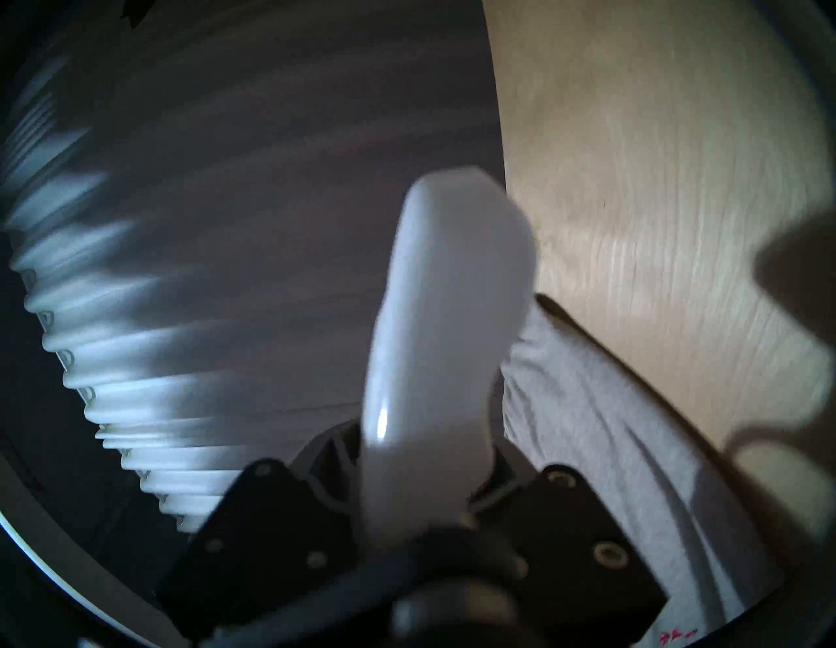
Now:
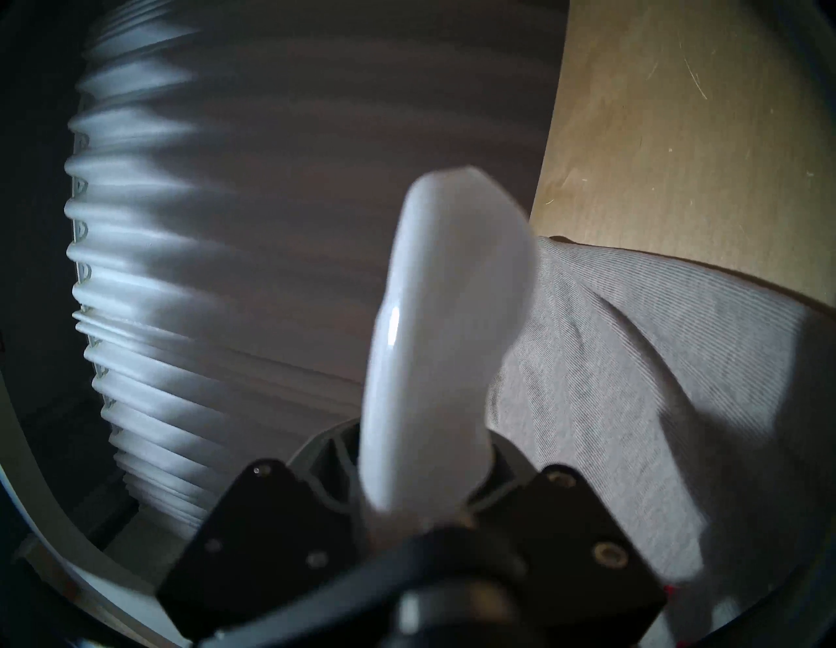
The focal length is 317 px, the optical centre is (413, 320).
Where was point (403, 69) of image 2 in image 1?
[313, 91]
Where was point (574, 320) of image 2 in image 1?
[594, 405]
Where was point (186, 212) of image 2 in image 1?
[161, 305]
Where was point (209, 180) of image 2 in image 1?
[168, 269]
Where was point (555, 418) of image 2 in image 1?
[598, 482]
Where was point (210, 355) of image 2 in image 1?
[239, 425]
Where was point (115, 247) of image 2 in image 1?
[106, 361]
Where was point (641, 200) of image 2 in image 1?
[638, 325]
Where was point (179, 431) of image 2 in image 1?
hidden
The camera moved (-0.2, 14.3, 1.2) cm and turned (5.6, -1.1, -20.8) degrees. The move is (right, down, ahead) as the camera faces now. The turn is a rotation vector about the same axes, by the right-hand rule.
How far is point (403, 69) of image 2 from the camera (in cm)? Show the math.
Match in image 1: (313, 91)
Lens distortion: too large to triangulate
Depth by eye ≈ 89.9 cm
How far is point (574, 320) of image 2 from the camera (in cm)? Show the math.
Match in image 1: (594, 405)
Lens distortion: too large to triangulate
Depth by eye ≈ 22.4 cm
